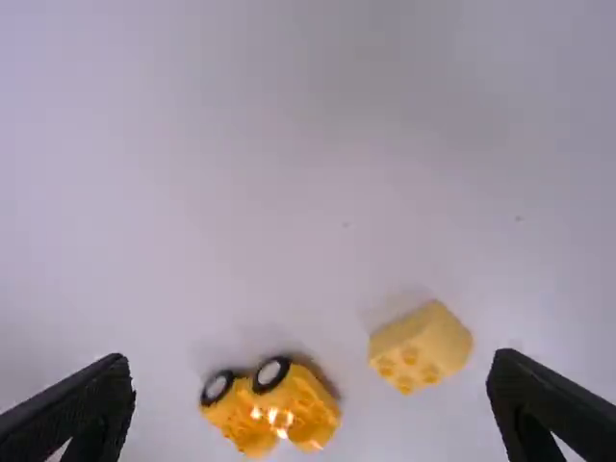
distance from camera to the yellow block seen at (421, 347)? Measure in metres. 0.193 m
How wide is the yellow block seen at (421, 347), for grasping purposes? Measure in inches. 2.1 in
